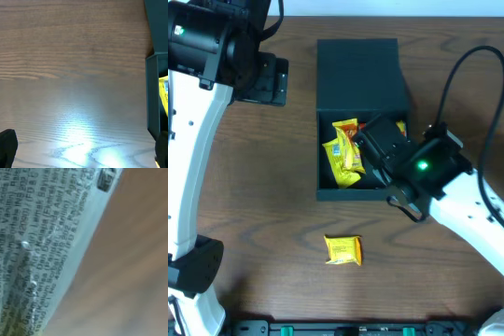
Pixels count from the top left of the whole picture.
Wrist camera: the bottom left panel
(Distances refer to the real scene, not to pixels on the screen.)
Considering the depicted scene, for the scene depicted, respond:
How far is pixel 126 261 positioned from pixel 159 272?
23 mm

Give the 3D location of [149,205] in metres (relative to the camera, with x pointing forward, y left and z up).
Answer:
(0.261, -0.040, 0.030)

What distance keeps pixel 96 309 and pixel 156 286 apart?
0.041 meters

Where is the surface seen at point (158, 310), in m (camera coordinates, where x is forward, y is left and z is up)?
(0.262, -0.047, -0.039)

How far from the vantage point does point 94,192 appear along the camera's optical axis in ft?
0.293

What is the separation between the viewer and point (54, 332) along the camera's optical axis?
0.254 metres

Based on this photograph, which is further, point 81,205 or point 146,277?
point 146,277

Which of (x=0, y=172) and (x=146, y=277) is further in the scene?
(x=146, y=277)

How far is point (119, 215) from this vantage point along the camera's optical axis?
0.848 ft

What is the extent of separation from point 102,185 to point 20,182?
20 mm

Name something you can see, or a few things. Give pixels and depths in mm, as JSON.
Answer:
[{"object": "yellow-green snack packet", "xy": [18, 214], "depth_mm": 81}]

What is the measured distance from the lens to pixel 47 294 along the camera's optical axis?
8.5cm

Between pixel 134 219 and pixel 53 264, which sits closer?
pixel 53 264

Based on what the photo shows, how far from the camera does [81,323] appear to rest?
25.6cm

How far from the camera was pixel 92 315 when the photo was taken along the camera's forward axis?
0.844 feet

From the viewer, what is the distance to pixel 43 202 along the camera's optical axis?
83 millimetres

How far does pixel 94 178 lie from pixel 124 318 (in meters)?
0.184

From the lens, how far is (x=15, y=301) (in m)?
0.082
